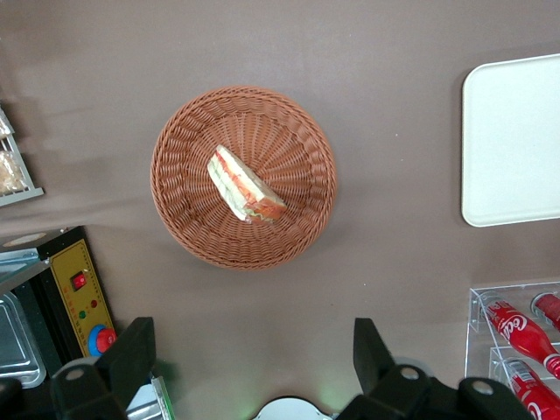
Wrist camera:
How would the fingertips need to move, in m along the camera axes x forward, y right, z up, to reach the sandwich? Give x, y, z.
[0.317, -0.040, 0.093]
